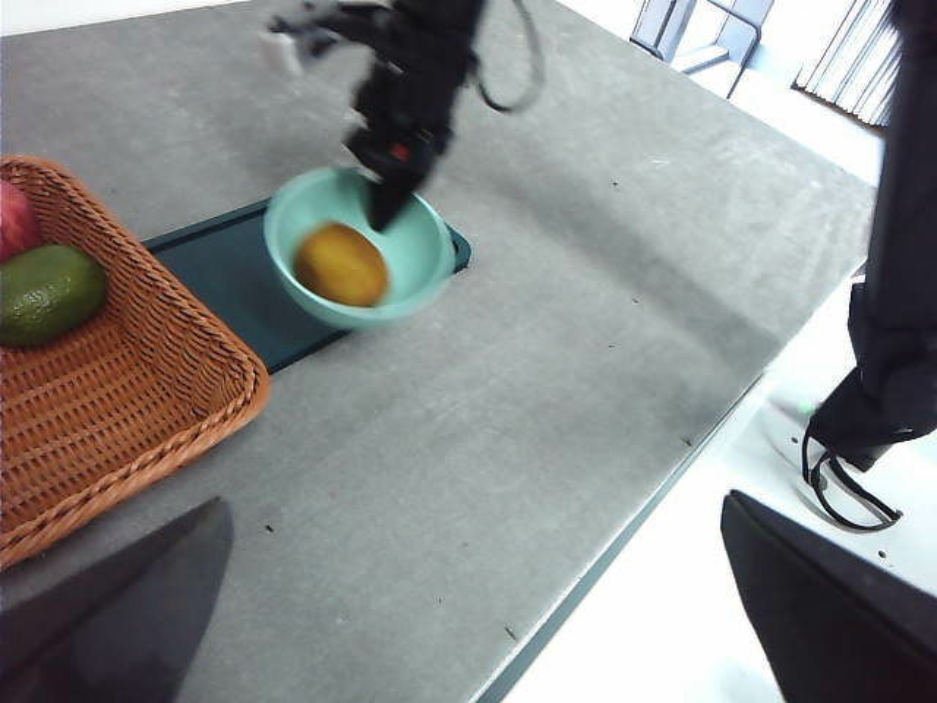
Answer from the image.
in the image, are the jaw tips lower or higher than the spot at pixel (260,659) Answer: higher
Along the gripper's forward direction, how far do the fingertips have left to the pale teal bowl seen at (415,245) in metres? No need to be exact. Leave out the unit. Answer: 0.43
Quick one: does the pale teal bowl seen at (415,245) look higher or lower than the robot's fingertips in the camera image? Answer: higher
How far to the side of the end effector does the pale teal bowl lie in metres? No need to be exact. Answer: left: 0.05
